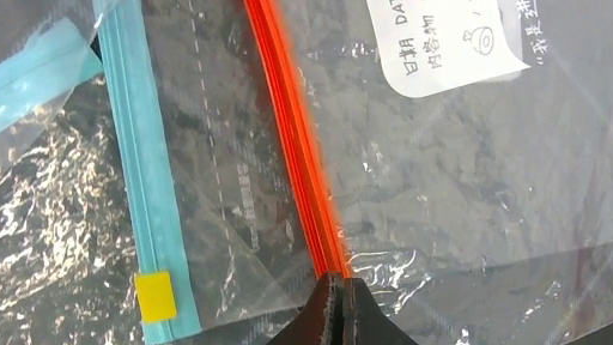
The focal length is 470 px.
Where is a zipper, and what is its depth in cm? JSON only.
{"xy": [132, 89], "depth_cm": 13.2}
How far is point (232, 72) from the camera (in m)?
0.14
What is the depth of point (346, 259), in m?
0.16
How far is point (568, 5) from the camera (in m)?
0.18
